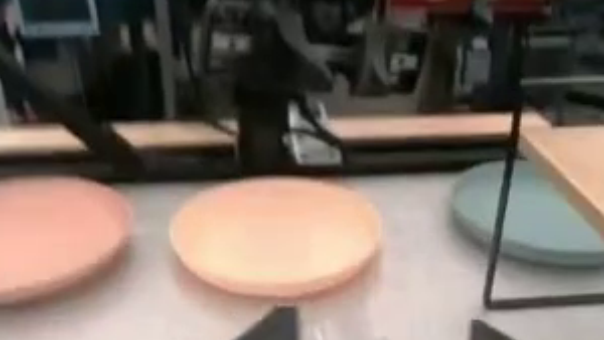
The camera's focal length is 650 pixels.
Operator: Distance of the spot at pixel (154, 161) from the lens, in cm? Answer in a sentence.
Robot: The depth of the spot at pixel (154, 161) is 68.0cm.
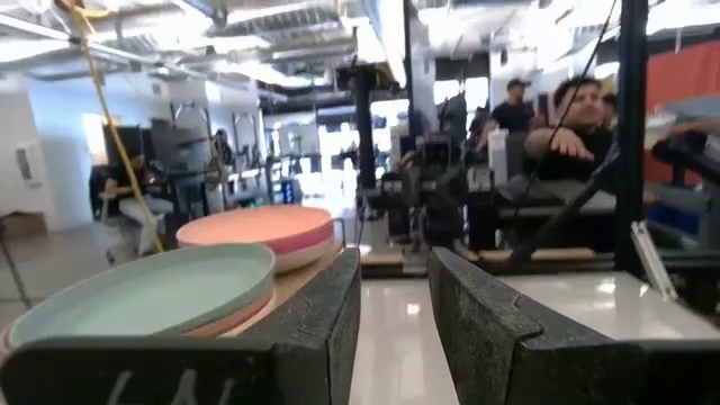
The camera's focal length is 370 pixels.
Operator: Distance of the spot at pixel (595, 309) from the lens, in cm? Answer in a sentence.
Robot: The depth of the spot at pixel (595, 309) is 58.0cm.
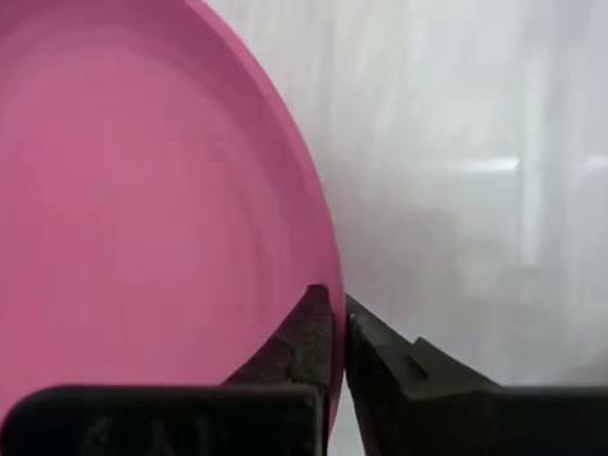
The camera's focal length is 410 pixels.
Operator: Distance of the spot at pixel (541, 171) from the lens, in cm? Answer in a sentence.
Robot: The depth of the spot at pixel (541, 171) is 15.8cm.
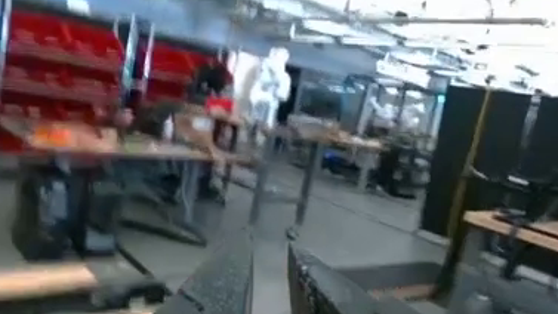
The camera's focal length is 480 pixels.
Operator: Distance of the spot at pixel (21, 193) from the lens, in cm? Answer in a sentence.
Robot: The depth of the spot at pixel (21, 193) is 274.8cm.
